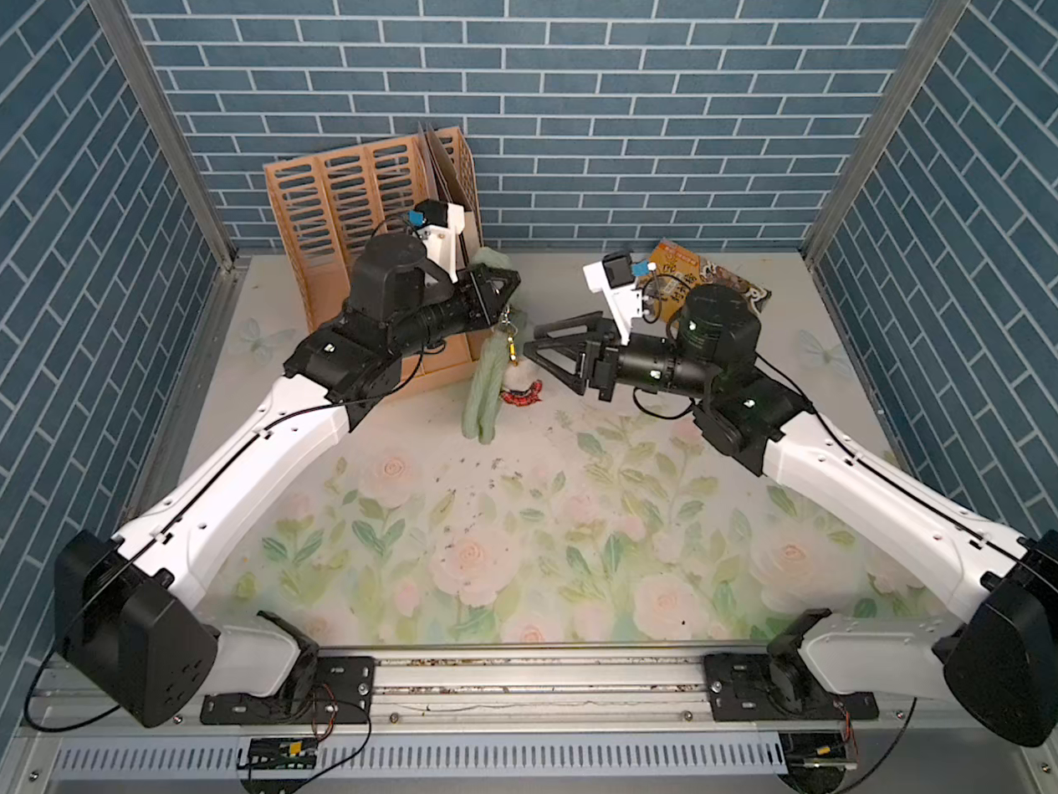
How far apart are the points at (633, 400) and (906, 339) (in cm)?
60.6
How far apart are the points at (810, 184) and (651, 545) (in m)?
0.727
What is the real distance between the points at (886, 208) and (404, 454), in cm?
90.3
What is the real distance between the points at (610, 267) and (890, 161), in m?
0.718
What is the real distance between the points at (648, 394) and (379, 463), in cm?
46.6
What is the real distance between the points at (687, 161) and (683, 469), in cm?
53.9
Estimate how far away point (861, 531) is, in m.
0.503
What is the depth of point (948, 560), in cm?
43.9
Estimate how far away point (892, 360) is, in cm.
103.2
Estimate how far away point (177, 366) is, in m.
1.108
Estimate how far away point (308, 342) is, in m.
0.566
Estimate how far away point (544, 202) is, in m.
1.177
